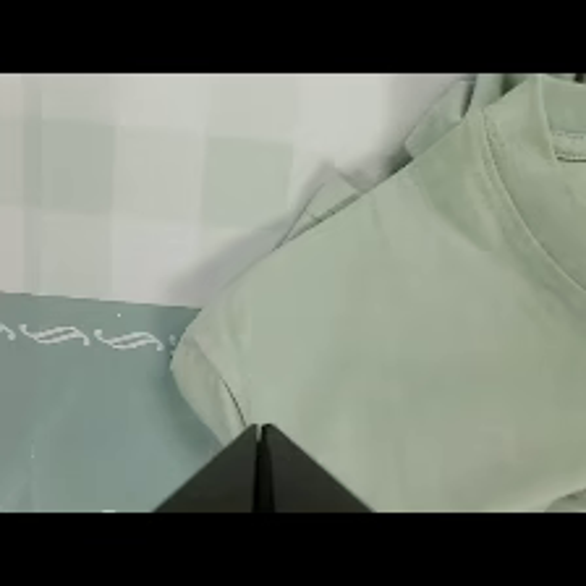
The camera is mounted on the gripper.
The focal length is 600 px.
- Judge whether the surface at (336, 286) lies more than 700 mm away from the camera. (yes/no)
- no
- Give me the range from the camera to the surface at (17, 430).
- 311 mm
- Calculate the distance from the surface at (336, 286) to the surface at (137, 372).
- 111 mm
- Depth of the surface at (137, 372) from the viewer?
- 309 mm
